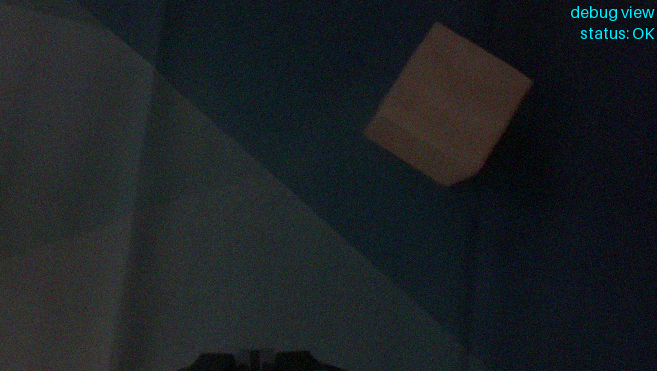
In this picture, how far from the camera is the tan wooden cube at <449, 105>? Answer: 35.9 cm
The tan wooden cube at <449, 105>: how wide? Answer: 6.2 cm
